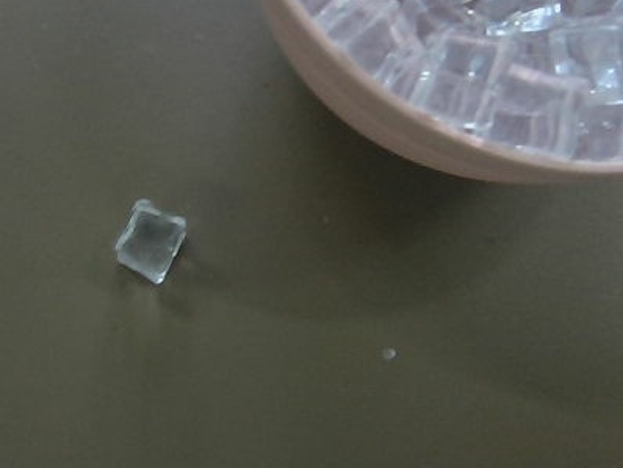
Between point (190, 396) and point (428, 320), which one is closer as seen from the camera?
point (190, 396)

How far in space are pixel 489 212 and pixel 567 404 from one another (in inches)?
3.10

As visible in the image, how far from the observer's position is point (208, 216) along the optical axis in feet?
0.91

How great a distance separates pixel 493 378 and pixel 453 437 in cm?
2.8

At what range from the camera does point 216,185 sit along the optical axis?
28.1 centimetres

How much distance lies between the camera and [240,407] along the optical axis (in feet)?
0.85

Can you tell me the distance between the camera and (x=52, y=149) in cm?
27.4

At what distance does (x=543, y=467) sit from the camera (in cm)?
27.5

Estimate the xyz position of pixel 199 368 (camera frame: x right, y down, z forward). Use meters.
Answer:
(-0.041, 0.049, 0.262)

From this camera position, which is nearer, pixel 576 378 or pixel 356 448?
pixel 356 448

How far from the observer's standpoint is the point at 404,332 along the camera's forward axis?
0.28 m

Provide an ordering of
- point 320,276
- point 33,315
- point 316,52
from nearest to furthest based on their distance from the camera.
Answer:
1. point 316,52
2. point 33,315
3. point 320,276

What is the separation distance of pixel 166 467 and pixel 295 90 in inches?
6.09

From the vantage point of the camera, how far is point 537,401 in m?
0.28

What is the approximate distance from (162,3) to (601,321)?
0.22m

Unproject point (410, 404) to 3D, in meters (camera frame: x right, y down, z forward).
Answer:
(0.036, 0.063, 0.272)

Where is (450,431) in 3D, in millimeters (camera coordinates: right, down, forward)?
(50, 72, 272)

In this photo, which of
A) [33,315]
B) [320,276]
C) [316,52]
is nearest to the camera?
[316,52]

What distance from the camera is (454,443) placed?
10.67 inches

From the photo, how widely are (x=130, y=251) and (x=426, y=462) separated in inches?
5.25

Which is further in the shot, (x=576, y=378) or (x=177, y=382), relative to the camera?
(x=576, y=378)

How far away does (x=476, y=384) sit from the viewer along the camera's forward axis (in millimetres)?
279

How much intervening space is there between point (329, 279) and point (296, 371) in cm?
3.7
